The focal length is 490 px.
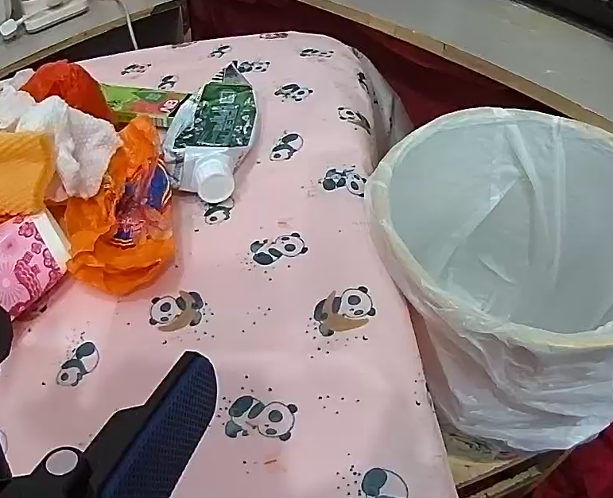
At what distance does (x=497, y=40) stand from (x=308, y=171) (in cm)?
28.1

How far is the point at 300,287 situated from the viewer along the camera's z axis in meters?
0.292

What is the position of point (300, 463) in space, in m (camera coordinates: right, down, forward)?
(-0.007, 0.100, 0.217)

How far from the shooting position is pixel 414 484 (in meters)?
0.205

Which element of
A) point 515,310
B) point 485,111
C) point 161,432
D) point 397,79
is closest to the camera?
point 161,432

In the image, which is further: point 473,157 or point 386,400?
point 473,157

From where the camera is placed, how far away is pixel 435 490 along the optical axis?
8.03 inches

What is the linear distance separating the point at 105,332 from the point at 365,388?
0.528 feet

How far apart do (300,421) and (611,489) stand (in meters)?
0.675

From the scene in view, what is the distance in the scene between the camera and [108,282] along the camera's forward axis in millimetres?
296

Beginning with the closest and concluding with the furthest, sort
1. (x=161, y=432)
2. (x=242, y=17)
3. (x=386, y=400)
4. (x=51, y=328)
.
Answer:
(x=161, y=432) → (x=386, y=400) → (x=51, y=328) → (x=242, y=17)

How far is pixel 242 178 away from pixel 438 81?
0.298 meters

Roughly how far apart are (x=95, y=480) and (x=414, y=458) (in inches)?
6.88

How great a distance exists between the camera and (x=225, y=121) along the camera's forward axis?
0.404m

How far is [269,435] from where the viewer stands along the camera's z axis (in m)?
0.229

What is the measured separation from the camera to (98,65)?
0.563 metres

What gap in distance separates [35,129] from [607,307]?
50.5 cm

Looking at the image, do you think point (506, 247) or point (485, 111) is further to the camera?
point (506, 247)

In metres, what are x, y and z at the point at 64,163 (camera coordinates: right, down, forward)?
(-0.170, -0.054, 0.308)

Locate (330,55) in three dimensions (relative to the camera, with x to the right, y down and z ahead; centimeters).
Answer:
(2.0, -20.9, 50.7)

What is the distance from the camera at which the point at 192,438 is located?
0.103 meters

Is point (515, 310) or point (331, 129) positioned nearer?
point (331, 129)

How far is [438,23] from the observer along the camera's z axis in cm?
50.8
